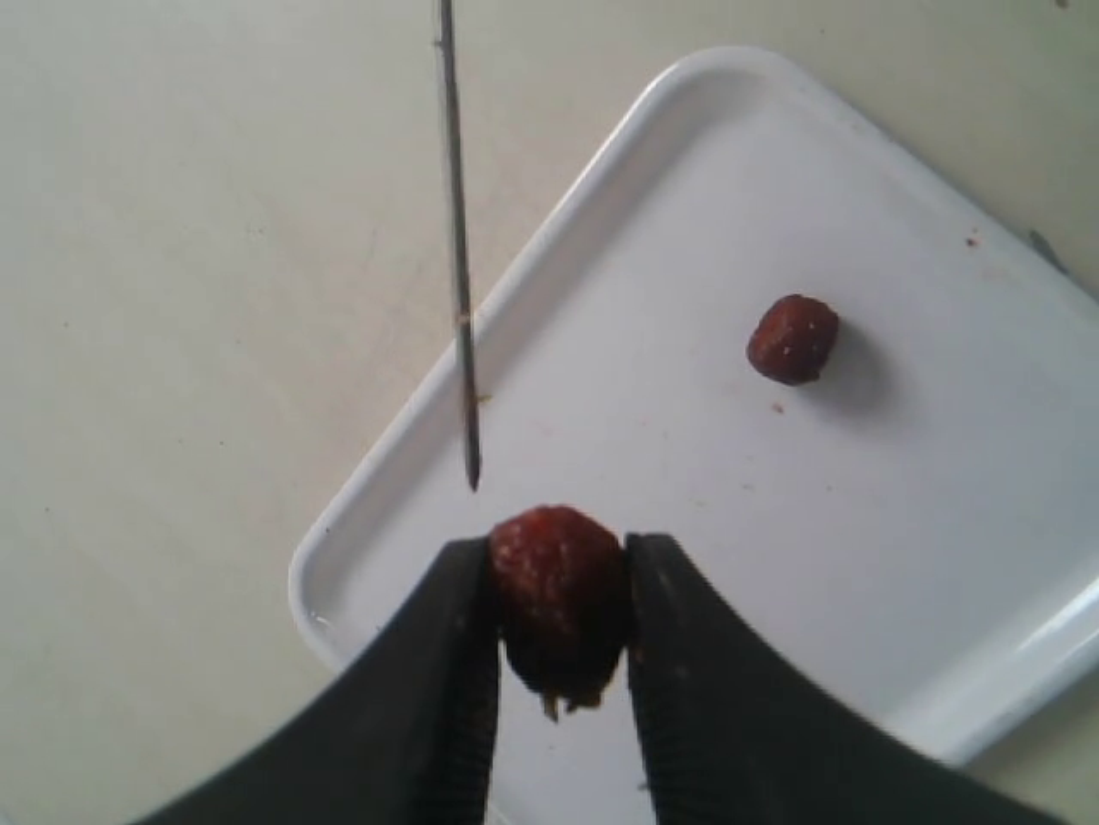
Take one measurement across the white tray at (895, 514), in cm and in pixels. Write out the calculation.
True size ≈ 19.4 cm
Edge pixels: (484, 305), (1024, 716)
Size in the image = √((1024 − 484)² + (716 − 305)²) = 679 px
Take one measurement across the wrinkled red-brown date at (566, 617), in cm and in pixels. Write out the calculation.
True size ≈ 2.5 cm
Edge pixels: (549, 507), (580, 706)
Size in the image = √((580 − 549)² + (706 − 507)²) = 201 px
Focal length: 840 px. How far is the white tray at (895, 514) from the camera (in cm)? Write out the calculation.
Depth = focal length × true size ÷ size in the image = 840 × 19.4 ÷ 679 = 24.0 cm
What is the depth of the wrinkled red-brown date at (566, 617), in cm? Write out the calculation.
Depth = focal length × true size ÷ size in the image = 840 × 2.5 ÷ 201 = 10.4 cm
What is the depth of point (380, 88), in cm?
28.7
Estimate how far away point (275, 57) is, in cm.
30.0
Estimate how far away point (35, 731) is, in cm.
40.4
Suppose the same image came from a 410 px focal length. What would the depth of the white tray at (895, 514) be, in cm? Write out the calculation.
Depth = focal length × true size ÷ size in the image = 410 × 19.4 ÷ 679 = 11.7 cm
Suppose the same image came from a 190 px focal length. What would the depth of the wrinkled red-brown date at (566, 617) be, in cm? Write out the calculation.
Depth = focal length × true size ÷ size in the image = 190 × 2.5 ÷ 201 = 2.4 cm
